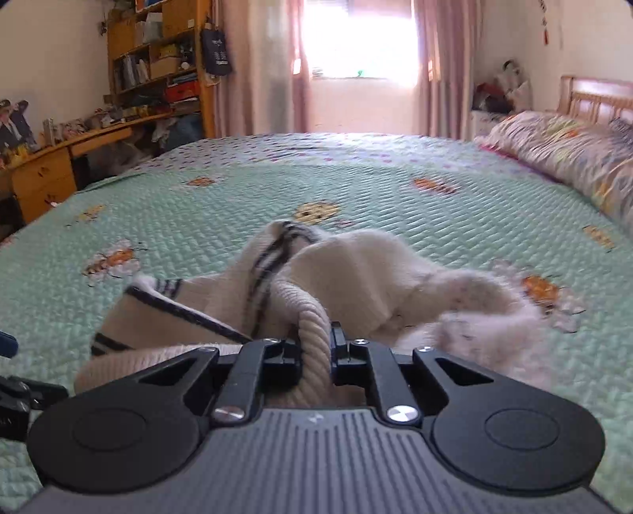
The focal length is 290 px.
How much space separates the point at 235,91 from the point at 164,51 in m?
0.78

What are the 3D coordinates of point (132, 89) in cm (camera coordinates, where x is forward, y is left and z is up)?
(187.2, 158.7, 144.0)

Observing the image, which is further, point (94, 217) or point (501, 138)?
point (501, 138)

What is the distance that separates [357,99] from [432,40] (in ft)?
2.71

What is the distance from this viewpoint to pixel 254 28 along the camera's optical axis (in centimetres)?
178.9

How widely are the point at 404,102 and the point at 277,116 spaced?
1.04 m

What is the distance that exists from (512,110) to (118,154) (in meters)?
3.05

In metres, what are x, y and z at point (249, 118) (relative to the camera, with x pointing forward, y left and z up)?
(2.132, 0.535, 1.102)

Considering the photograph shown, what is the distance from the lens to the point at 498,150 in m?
1.12

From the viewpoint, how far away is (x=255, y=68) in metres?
1.94

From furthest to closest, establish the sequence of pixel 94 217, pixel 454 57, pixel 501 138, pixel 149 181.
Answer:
1. pixel 454 57
2. pixel 501 138
3. pixel 149 181
4. pixel 94 217

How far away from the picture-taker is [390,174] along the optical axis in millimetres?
707

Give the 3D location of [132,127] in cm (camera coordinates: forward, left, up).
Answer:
(172.5, 137.0, 96.2)

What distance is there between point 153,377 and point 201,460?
0.119 ft

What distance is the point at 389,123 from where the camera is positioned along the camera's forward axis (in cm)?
221.7

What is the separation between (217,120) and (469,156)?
1.93 m

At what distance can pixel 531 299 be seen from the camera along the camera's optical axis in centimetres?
27.0

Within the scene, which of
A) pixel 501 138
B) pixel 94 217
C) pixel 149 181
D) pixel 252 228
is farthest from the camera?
pixel 501 138

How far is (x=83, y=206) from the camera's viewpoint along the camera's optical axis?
2.107 ft

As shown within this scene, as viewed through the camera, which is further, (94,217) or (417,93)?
(417,93)

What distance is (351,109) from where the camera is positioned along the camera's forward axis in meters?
2.20

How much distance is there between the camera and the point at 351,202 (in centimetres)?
54.2

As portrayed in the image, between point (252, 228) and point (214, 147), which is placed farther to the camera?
point (214, 147)
